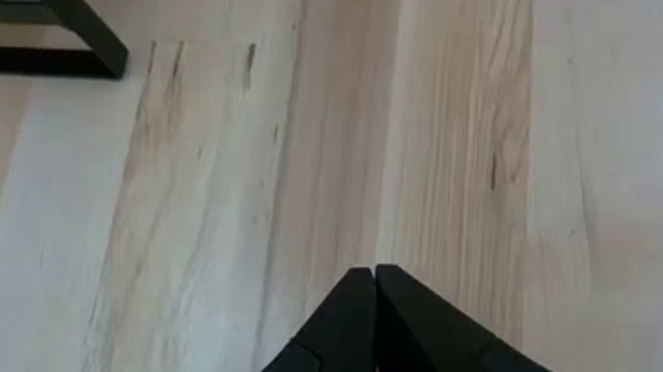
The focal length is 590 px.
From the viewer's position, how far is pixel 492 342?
7.5 centimetres

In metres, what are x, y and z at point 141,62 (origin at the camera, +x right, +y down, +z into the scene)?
(-0.069, -0.045, 0.211)

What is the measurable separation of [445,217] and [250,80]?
3.23 inches

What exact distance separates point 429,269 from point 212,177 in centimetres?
7.7

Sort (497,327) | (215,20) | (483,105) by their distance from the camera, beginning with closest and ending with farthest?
(497,327) → (483,105) → (215,20)

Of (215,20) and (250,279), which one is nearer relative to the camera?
(250,279)

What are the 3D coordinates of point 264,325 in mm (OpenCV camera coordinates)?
(-21, 43, 179)

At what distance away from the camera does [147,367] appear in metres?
0.180

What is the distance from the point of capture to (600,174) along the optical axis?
181 mm

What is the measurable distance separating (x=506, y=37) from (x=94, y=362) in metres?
0.171

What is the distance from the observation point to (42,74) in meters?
0.214

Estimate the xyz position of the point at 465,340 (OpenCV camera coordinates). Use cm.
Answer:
(1.7, 2.0, 7.5)

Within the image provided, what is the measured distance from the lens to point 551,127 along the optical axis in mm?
187

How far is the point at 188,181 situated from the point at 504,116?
4.17 inches

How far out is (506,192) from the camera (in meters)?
0.183

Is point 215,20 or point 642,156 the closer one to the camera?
point 642,156

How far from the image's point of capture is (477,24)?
20.0 centimetres

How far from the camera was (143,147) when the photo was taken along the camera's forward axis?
0.201 metres

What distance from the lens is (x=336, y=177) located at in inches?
7.49

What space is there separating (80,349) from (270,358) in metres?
0.062

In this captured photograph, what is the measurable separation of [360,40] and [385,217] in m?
0.064

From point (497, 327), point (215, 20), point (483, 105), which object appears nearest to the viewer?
point (497, 327)

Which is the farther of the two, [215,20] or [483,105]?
[215,20]
